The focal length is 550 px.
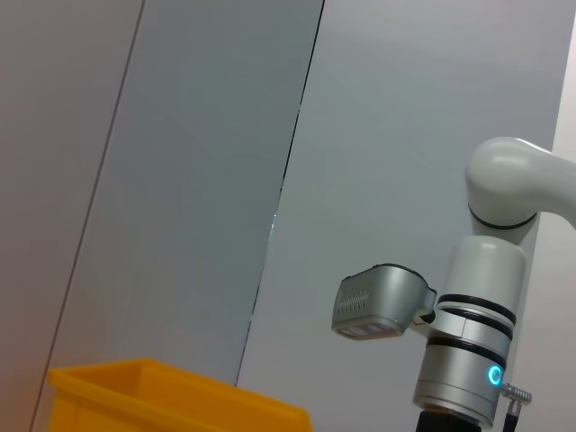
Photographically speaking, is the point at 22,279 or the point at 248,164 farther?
the point at 248,164

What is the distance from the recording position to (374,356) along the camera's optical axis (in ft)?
2.766

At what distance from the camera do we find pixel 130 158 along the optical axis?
1.860ft

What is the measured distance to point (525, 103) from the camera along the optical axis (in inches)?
33.39

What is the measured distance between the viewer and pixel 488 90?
86.3 centimetres

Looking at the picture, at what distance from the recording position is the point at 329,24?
942 millimetres

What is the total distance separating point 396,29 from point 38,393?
0.747 metres

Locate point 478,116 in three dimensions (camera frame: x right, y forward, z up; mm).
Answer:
(306, 862, 159)

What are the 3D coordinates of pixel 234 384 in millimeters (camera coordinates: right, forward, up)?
(-76, 877, -265)

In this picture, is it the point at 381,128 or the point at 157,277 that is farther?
the point at 381,128

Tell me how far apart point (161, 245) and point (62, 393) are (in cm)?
22.6

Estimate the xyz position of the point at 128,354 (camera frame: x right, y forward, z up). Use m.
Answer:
(-0.173, 0.619, -0.152)

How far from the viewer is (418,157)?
2.870ft

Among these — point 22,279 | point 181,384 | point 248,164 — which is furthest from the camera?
point 248,164

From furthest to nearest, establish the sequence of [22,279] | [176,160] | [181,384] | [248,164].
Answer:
[248,164], [176,160], [181,384], [22,279]

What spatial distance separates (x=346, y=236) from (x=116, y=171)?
432 mm

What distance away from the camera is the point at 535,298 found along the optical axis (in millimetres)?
1638

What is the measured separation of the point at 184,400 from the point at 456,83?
2.090ft

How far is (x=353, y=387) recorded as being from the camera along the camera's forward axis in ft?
2.763

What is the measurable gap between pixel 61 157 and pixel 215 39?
270mm

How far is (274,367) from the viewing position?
87.2cm

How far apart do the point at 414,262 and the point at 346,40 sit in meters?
0.391

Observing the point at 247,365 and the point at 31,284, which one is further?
the point at 247,365
